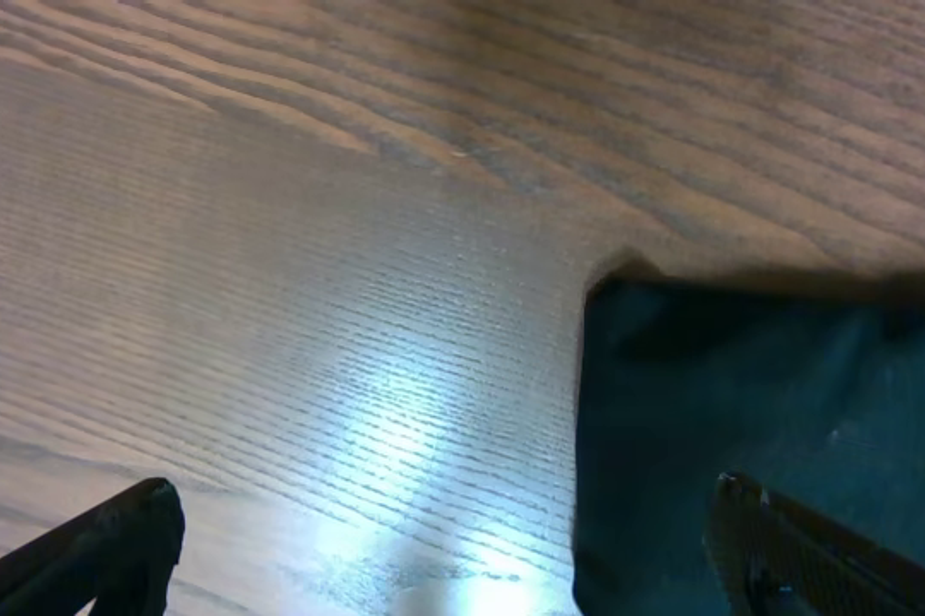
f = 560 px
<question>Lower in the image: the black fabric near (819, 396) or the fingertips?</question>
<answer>The fingertips.</answer>
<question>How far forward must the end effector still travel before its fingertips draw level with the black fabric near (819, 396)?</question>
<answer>13.9 cm.</answer>
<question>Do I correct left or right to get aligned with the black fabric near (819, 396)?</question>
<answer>Right.</answer>
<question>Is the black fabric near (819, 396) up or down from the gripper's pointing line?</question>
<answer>Down.</answer>
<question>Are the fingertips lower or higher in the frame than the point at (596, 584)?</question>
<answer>Higher.</answer>
